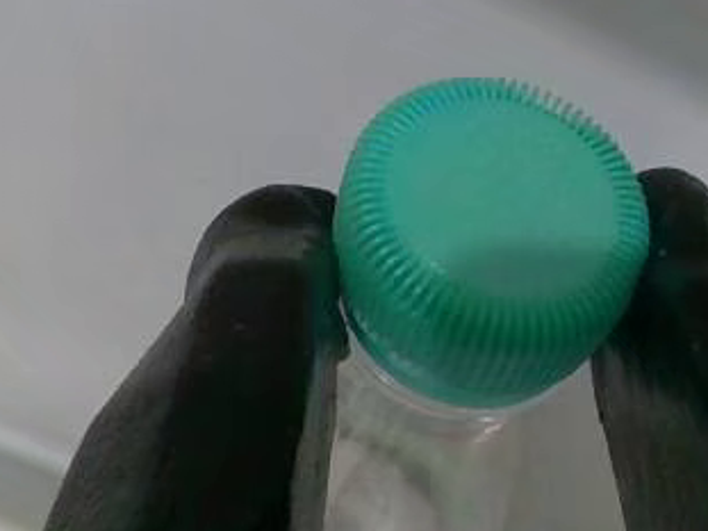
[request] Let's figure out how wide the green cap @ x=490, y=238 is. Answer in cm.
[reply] 2.8
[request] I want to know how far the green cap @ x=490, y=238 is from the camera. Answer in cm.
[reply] 8.3
